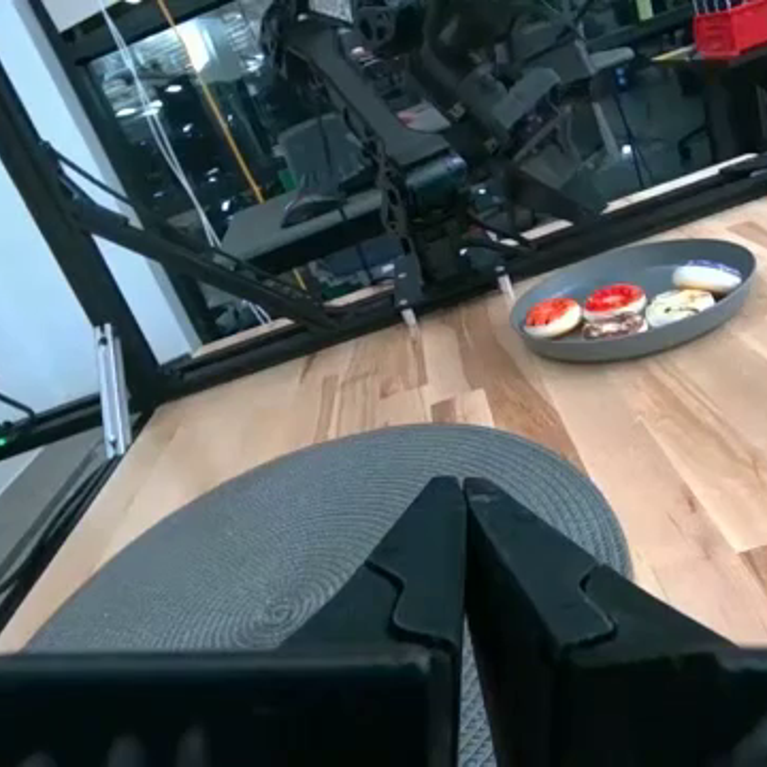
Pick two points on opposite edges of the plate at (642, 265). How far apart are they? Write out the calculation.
Physical size ≈ 18.6 cm
Edge pixels: (513, 325), (753, 277)
Apparent size = √((753 - 513)² + (325 - 277)²) = 245 px
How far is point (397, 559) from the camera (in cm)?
7.5
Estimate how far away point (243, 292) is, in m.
0.76
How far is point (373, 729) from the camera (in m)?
0.04
